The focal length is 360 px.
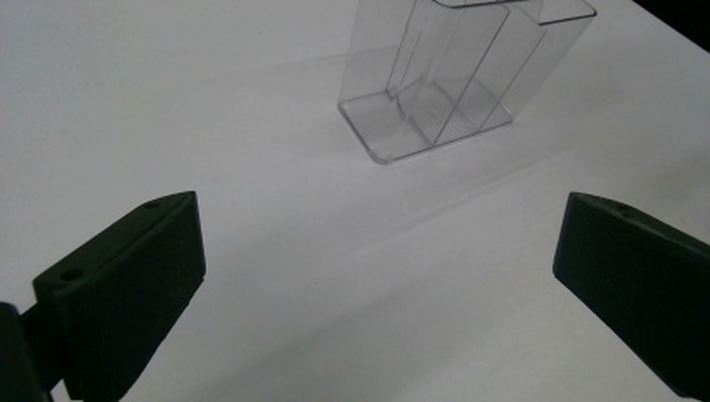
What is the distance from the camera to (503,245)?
0.208 metres

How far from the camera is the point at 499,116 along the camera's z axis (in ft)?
0.825

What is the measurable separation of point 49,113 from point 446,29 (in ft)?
0.691

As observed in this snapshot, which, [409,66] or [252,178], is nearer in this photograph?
[409,66]

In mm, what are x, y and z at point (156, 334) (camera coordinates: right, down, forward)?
(-39, 26, 71)

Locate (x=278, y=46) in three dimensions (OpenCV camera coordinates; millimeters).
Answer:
(-55, -114, 267)

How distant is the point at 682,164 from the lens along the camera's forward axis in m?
0.288

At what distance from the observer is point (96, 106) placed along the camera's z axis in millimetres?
205

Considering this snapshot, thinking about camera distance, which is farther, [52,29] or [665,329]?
[52,29]

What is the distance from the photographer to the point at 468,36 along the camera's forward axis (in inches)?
6.25

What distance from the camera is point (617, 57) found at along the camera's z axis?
0.366m

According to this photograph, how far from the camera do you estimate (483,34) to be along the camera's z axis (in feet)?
0.535

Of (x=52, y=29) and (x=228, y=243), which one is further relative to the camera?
(x=52, y=29)

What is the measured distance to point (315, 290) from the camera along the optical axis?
17.2cm

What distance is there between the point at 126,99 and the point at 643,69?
461 mm

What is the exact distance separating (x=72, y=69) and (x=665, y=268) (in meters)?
0.286

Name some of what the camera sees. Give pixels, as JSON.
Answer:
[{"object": "clear box", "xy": [452, 79]}]

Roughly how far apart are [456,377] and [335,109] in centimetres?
17.1
